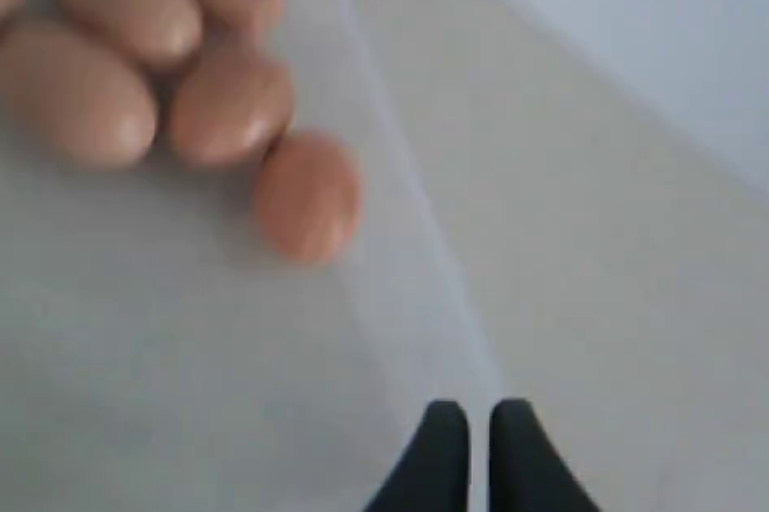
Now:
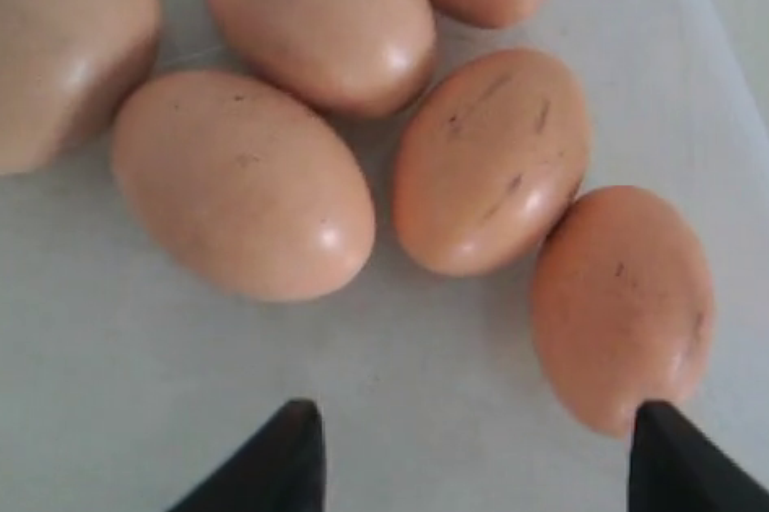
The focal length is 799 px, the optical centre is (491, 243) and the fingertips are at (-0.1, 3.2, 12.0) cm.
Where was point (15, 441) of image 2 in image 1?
out of view
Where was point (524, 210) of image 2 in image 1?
[250, 130]
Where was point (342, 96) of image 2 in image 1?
[141, 56]
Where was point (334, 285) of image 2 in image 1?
[128, 157]
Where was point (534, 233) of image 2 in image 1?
[256, 144]
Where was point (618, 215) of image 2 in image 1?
[307, 142]
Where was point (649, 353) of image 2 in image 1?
[322, 212]
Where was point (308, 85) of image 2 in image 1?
[120, 45]
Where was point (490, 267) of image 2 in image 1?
[229, 160]
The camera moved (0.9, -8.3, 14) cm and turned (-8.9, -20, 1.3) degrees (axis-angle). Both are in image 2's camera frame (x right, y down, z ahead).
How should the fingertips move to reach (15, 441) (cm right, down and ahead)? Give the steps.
Match in image 1: out of view, so can't triangulate
Estimated depth ≈ 18.0 cm
Right of the camera = (x - centre x) * depth / focal length = (15 - 491) * 18.0 / 799 = -10.7 cm
Down from the camera = (y - centre y) * depth / focal length = (441 - 243) * 18.0 / 799 = 4.5 cm
Offset = (right, down, depth) - fingertips = (-10.7, 4.5, 18.0) - (-0.1, 3.2, 12.0) = (-10.6, 1.3, 6.0) cm
Between the fingers? no
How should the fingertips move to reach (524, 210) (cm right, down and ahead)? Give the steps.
Match in image 1: (250, 130)
Lens distortion: small
With the camera's turn undone = (250, 130) rotated by (8.9, 20, -1.3) degrees = (529, 8)
Disparity in y = 8 - 210 = -202 px
Pixels from centre = 8 - 243 = -235 px
Depth = (focal length * move down - pixels from centre * move ahead) / disparity = (799 * (-8.3) - (-235) * 14) / (-202) = (-6631.7 - (-3290)) / (-202) = -3341.7 / (-202) = 16.5 cm
Right of the camera = (x - centre x) * depth / focal length = (524 - 491) * 16.5 / 799 = 0.7 cm
Down from the camera = (y - centre y) * depth / focal length = (210 - 243) * 16.5 / 799 = -0.7 cm
Offset = (right, down, depth) - fingertips = (0.7, -0.7, 16.5) - (-0.1, 3.2, 12.0) = (0.8, -3.9, 4.5) cm
Between the fingers? no
